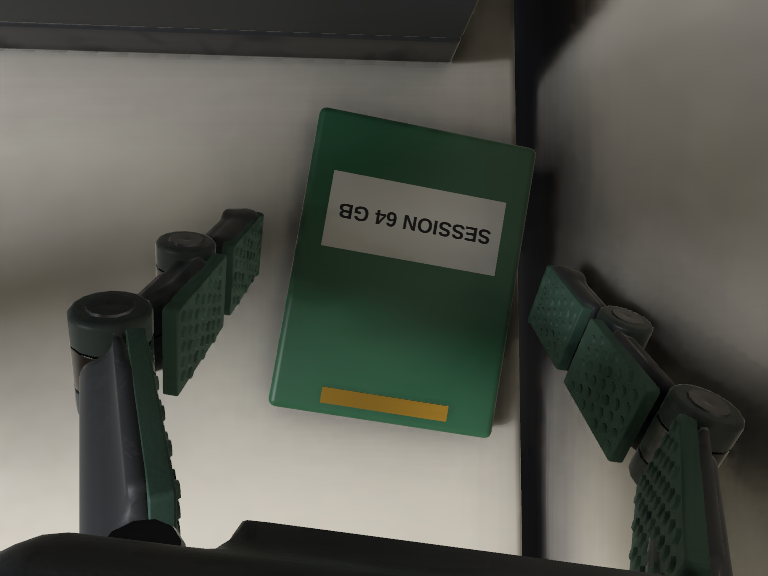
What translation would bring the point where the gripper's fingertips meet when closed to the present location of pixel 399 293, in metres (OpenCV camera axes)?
(-0.001, 0.004, 0.023)

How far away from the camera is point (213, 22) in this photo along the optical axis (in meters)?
0.181

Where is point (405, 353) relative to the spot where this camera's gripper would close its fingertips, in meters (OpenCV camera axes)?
(0.002, 0.027, 0.022)

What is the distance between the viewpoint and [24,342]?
0.198m

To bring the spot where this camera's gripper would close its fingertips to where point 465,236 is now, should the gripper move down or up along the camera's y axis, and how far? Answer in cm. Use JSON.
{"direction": "up", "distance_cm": 1.9}

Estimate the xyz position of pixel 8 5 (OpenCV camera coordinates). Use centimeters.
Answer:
(-13.1, -9.8, 17.0)

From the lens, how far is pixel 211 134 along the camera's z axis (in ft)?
0.676

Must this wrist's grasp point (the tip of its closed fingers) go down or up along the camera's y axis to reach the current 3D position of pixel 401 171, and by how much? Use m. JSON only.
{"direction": "up", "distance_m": 0.045}

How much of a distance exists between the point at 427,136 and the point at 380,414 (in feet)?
0.367

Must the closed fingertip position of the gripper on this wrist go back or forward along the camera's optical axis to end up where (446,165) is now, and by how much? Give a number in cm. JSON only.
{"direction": "forward", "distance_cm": 2.5}

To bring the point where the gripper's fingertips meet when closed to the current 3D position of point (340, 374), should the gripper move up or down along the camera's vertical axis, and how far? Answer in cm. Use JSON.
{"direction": "down", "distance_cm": 3.5}

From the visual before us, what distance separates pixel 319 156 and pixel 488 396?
0.116 metres

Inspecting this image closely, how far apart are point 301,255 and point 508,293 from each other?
84 millimetres

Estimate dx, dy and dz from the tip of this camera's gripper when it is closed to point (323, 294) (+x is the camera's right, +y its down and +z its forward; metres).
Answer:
(-0.030, 0.004, 0.020)

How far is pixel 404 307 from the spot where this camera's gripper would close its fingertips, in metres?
0.024

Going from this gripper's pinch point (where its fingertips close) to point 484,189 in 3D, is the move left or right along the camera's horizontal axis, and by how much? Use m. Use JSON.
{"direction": "right", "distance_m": 0.034}

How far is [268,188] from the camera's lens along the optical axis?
20.7 cm

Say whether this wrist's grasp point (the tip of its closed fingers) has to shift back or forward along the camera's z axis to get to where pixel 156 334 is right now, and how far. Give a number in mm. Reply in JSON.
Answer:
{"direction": "back", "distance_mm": 54}

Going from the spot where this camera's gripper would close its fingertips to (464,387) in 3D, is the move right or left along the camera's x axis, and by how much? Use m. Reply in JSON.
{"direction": "right", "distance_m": 0.025}

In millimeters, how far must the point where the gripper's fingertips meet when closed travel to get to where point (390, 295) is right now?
23
